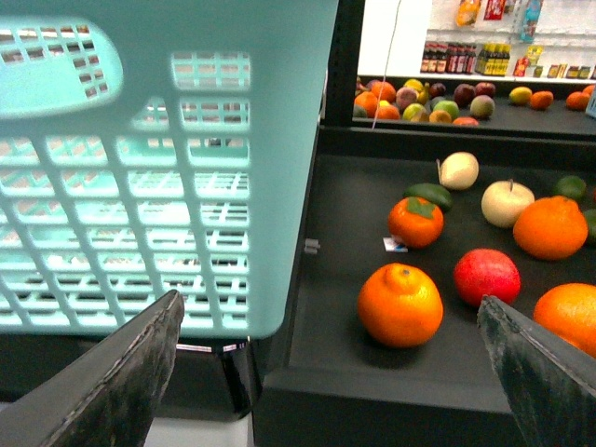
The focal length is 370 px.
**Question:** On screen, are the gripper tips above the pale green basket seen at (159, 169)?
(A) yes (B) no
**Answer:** B

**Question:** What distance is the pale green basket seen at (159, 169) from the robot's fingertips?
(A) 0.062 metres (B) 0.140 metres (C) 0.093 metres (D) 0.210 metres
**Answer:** C

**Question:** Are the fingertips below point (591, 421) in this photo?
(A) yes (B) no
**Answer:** B

